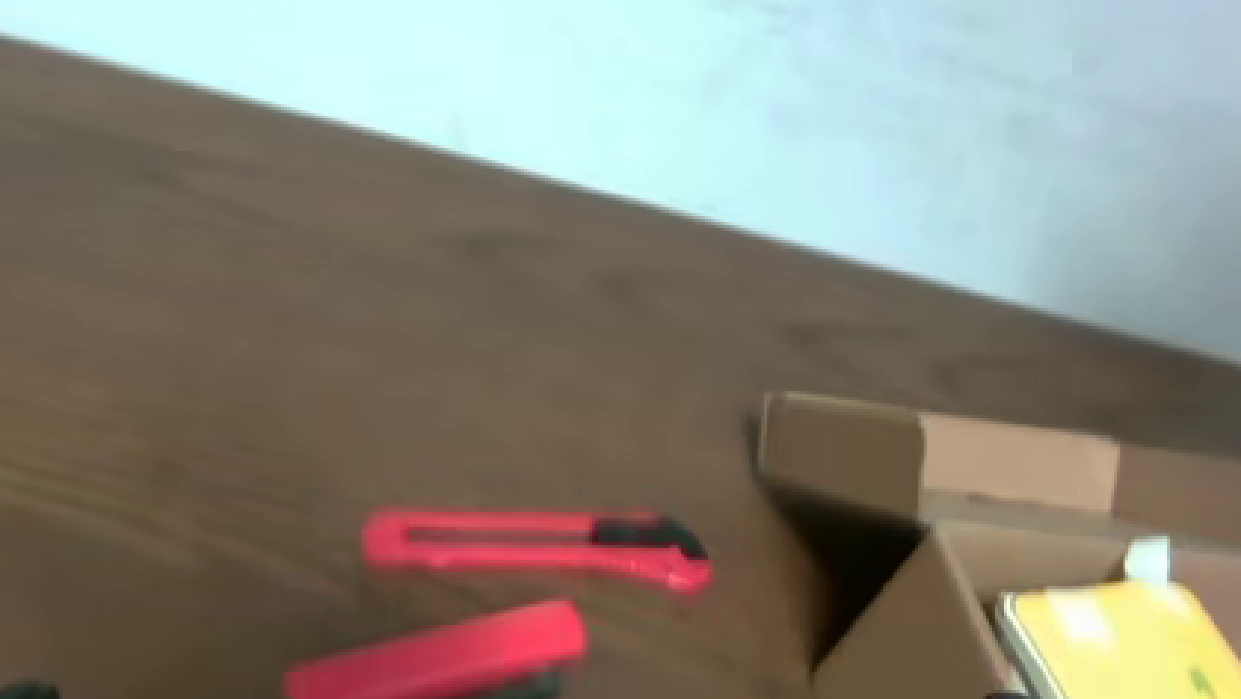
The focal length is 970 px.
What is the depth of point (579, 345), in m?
0.51
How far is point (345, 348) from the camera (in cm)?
46.9
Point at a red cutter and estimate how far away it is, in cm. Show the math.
Pixel: (638, 546)
Edges: (366, 527), (705, 555)
Size in pixels = sqrt((705 - 366)**2 + (555 - 527)**2) = 340 px
Real size ~ 14.5 cm
Depth = focal length * real size / size in pixels = 970 * 14.5 / 340 = 41.4 cm
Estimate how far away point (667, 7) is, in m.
0.55
